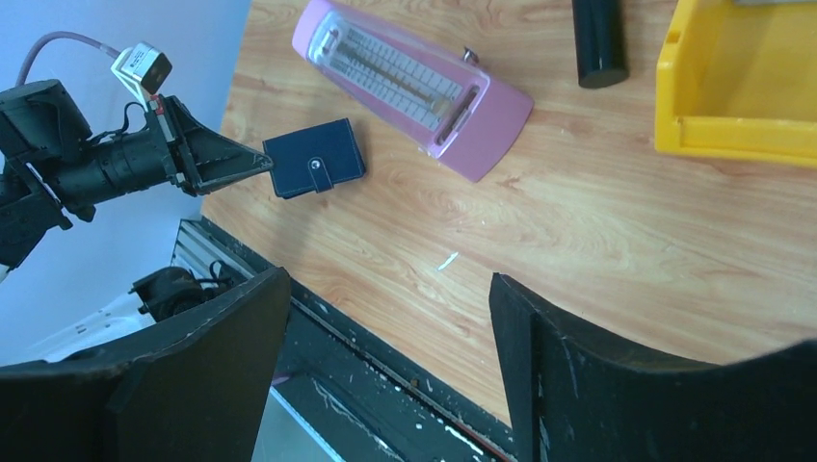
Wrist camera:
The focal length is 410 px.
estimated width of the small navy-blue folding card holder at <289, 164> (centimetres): 10.4
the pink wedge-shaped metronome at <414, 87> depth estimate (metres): 0.300
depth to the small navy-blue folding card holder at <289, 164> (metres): 0.477
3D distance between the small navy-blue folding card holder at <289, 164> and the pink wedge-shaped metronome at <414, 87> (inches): 9.0
